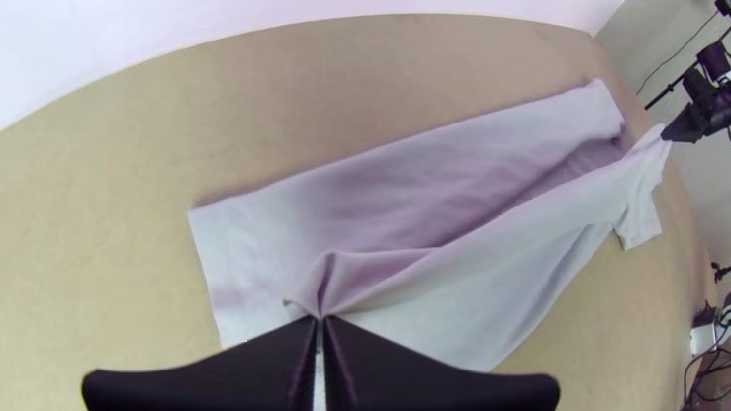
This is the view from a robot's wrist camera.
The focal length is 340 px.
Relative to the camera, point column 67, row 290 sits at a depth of eighteen centimetres.
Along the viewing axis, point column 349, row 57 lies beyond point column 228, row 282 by twelve centimetres.
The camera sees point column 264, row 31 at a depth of thirty-three centimetres.
